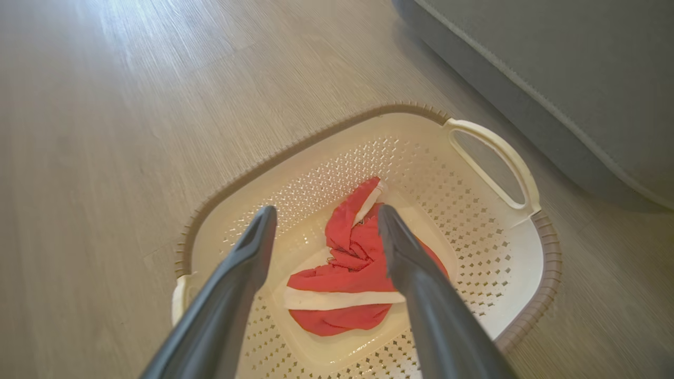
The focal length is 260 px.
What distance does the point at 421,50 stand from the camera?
1.675 ft

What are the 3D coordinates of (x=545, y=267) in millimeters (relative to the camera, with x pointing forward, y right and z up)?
(202, 169, -69)

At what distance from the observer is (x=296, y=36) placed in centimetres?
54.2

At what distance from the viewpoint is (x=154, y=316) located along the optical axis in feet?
1.129

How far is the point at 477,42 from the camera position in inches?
13.34

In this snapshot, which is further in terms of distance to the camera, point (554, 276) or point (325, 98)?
point (325, 98)

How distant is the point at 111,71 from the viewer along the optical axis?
0.531 m

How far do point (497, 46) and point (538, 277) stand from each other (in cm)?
27.6

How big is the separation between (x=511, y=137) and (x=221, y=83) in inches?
20.93

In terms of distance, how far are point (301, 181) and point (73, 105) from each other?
0.558m

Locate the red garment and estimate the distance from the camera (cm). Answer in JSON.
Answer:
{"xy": [347, 273], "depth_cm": 30.0}

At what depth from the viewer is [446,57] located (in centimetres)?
41.5

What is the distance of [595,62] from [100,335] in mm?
671

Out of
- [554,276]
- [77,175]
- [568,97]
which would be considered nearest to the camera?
[554,276]

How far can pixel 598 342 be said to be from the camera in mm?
305

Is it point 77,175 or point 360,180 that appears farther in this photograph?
point 77,175

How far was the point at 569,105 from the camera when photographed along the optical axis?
0.277 metres

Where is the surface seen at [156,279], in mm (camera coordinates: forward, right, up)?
(363, -256, -140)

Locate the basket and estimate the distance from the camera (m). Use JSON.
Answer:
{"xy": [295, 152], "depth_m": 0.255}
